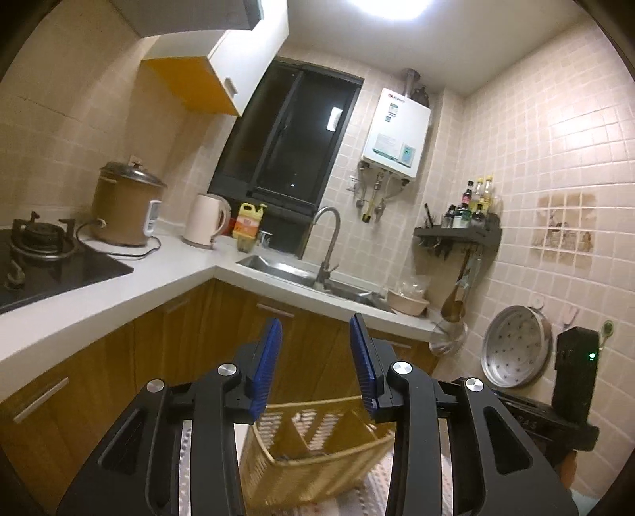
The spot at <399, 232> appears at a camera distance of 146.8 cm.
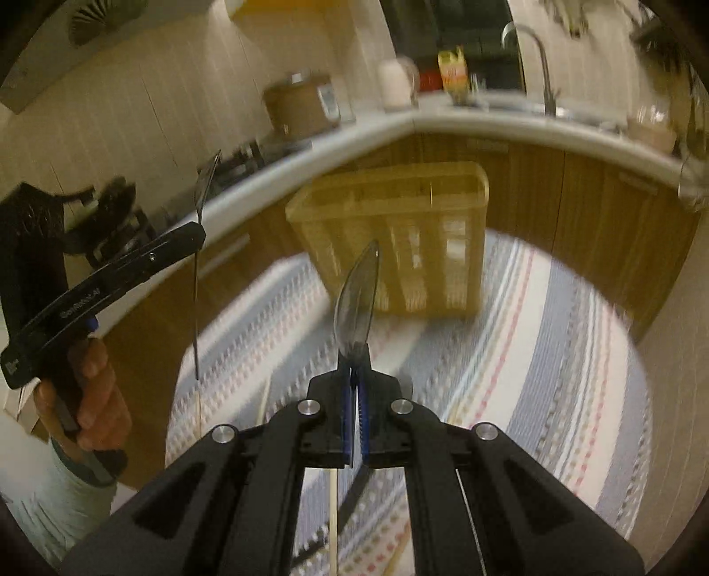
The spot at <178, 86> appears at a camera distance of 65.9 cm.
